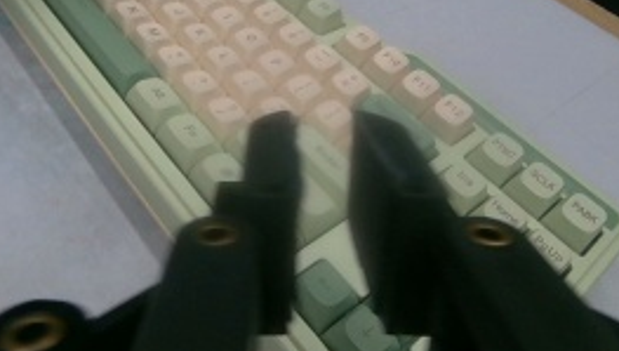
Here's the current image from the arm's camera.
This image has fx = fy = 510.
Taking depth into account, the spot at (52, 208) and the spot at (140, 241) are 0.035 m apart.
Ranking the spot at (140, 135) and the spot at (474, 69) by depth, the farther comes out as the spot at (474, 69).
Between the spot at (52, 208) and the spot at (474, 321), the greater distance from the camera belongs to the spot at (52, 208).
The camera depth at the spot at (130, 156) is 0.190 m.
From where the picture was taken, the spot at (523, 93) is about 0.321 m away.
